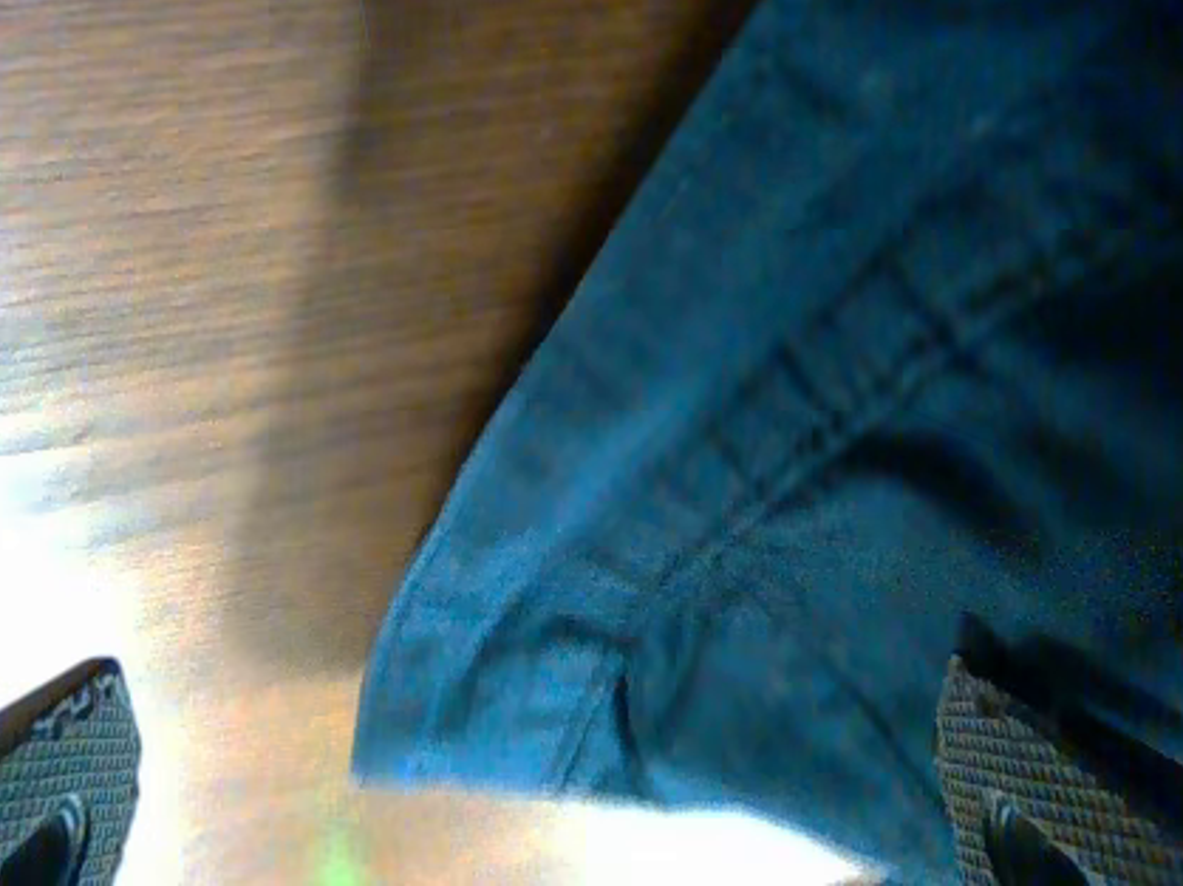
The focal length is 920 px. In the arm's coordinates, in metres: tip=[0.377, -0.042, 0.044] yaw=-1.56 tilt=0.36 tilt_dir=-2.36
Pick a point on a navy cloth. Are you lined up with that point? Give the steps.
Navy cloth: at (989, 360)
Where the gripper would land: (444, 368)
Gap right in the picture ≈ 0.078 m
Gap up in the picture ≈ 0.001 m
Picture right, in the arm's axes = (cos(yaw), sin(yaw)) = (cos(-1.56), sin(-1.56)) = (0.011, -1.000)
Picture up, in the arm's axes = (-sin(yaw), cos(yaw)) = (1.000, 0.011)
Move = gap right * picture right + gap up * picture up = 0.078 * (0.011, -1.000) + 0.001 * (1.000, 0.011) = (0.002, -0.078) m
Target = tip + move = (0.377, -0.042) + (0.002, -0.078) = (0.379, -0.120) m
Distance to move = sqrt(0.002^2 + (-0.078)^2) = 0.078 m
Lined up (within 0.02 m)? 0.078 >= 0.02, so no
